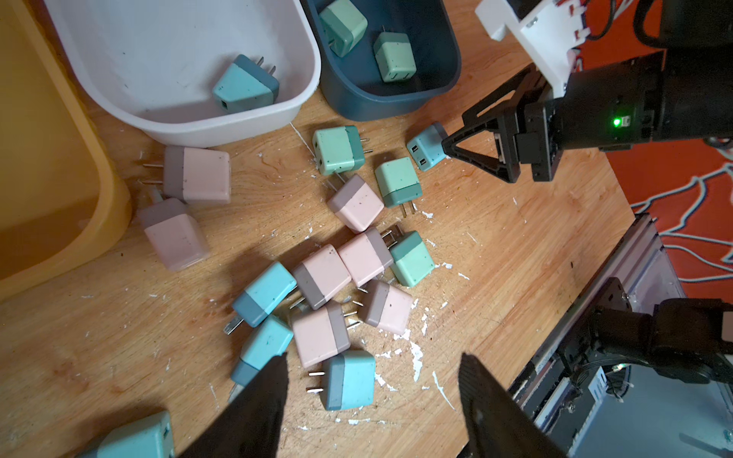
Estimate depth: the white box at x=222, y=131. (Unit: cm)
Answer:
19.9
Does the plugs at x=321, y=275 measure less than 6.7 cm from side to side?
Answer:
yep
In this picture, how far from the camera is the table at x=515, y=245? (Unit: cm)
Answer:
37.5
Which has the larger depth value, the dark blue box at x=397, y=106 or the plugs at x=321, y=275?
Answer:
dark blue box
